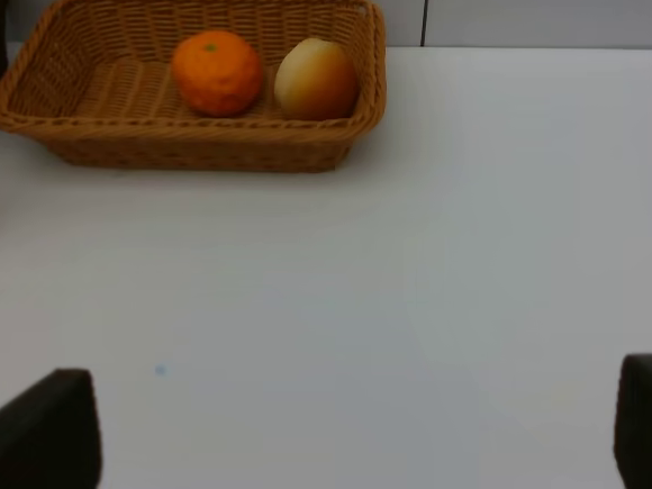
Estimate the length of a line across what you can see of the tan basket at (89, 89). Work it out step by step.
Physical size ~ 29.9 cm
Opposite edges: (5, 77), (385, 84)
Size in the image = sqrt((385 - 5)**2 + (84 - 77)**2) = 380 px
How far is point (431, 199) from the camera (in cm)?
53.7
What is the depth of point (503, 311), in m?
0.460
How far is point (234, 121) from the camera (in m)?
0.502
